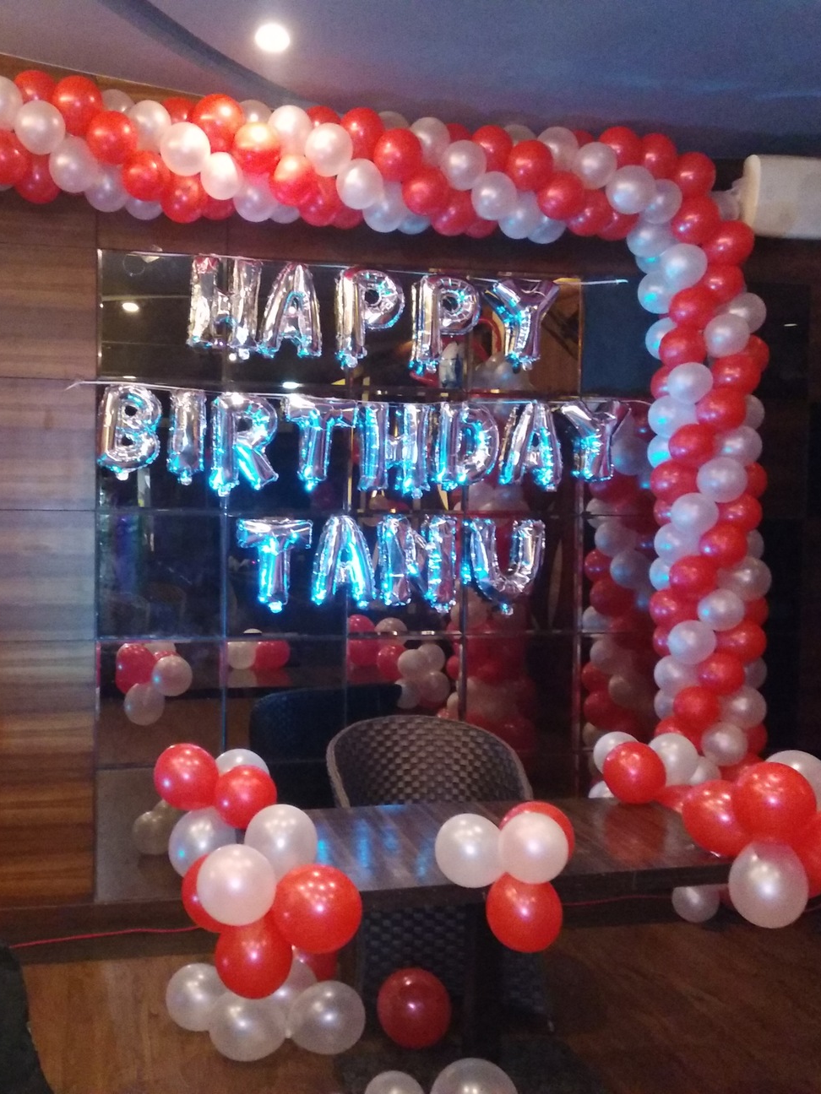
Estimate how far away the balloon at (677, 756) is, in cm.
313.7
